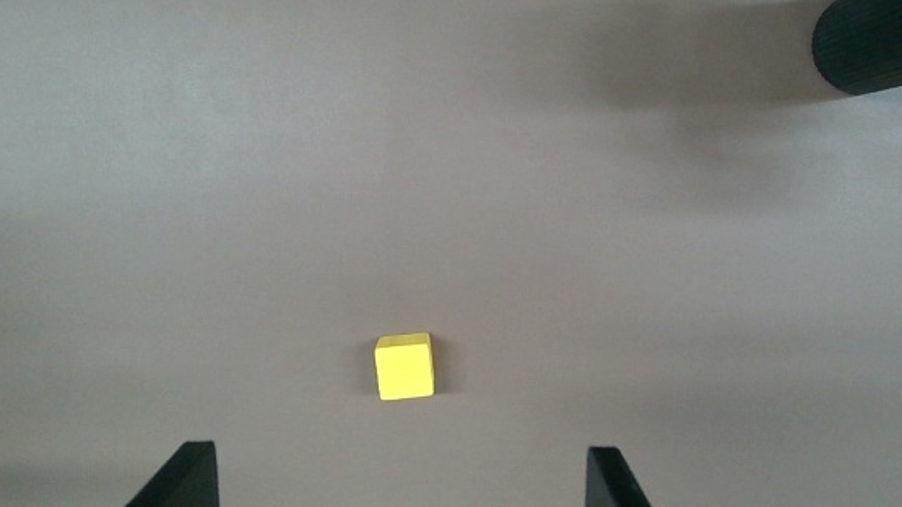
Quick sanity check: is the yellow block at pixel column 403, row 366 closer than 20 centimeters to the end effector tips? Answer yes or no.

No

